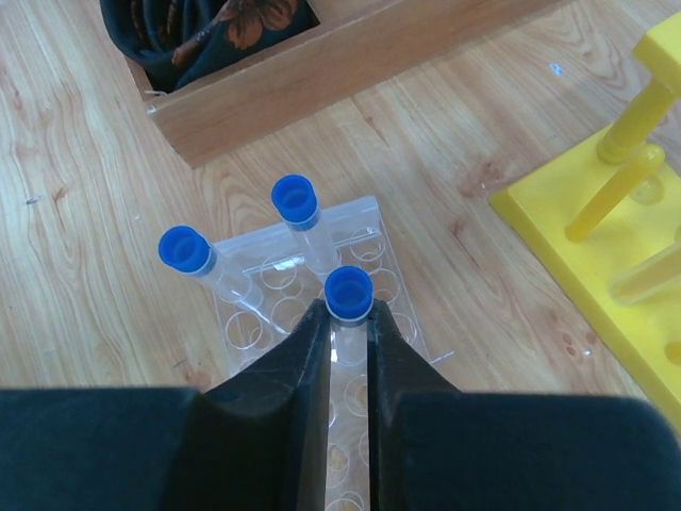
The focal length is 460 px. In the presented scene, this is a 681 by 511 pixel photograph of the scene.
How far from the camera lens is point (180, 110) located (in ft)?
0.679

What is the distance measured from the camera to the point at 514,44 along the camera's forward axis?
25.2cm

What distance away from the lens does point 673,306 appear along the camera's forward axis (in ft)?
0.605

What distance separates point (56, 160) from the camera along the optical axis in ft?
0.842

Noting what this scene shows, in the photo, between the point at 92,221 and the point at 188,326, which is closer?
the point at 188,326

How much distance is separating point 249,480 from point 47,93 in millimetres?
294

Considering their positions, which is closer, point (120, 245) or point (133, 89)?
point (120, 245)

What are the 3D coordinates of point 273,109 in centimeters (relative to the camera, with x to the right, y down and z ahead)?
(-3.3, -7.4, 23.3)

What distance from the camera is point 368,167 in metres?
0.236

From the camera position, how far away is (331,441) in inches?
7.63

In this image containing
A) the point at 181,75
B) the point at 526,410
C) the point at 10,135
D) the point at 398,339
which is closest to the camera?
the point at 526,410

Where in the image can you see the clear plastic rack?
[376,250]

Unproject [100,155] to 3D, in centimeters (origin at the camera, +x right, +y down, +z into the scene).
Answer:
(-12.9, -5.4, 25.5)

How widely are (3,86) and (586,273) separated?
332 millimetres

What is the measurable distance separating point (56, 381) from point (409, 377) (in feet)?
0.648

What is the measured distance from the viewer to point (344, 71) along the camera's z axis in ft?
0.763

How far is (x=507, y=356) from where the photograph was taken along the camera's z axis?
7.83 inches

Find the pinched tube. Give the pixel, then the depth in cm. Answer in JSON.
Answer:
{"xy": [348, 293], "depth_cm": 12.1}

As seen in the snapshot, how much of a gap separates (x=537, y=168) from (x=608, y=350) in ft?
0.297
